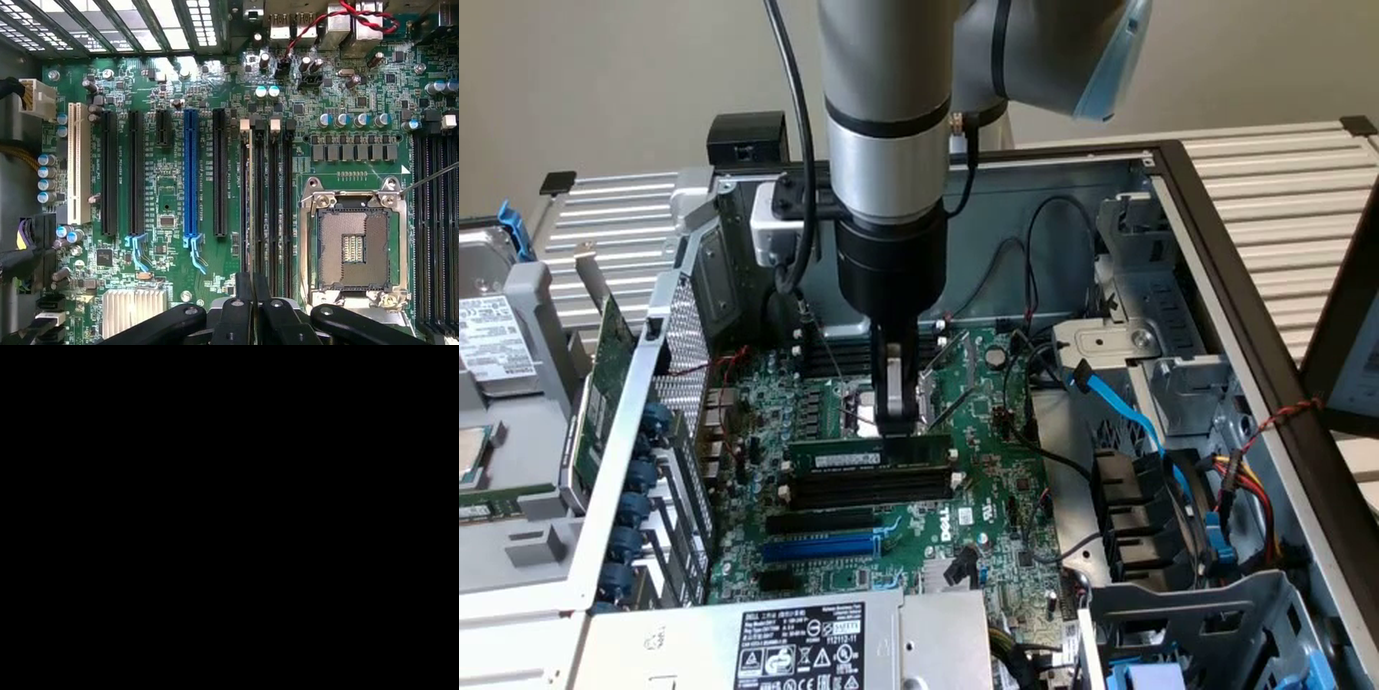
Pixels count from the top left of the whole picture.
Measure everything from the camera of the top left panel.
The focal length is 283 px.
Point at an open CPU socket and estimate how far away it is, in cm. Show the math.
Location: (355, 248)
Edge pixels: (300, 249), (406, 249)
Span in the image = 406 - 300 = 106 px
Physical span ≈ 7.6 cm
Depth = focal length * physical span / span in the image = 283 * 7.6 / 106 = 20.3 cm
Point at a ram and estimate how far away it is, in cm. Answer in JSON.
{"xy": [247, 202], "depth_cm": 20.6}
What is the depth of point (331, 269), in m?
0.202
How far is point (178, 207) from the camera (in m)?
0.209
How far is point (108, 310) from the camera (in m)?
0.204
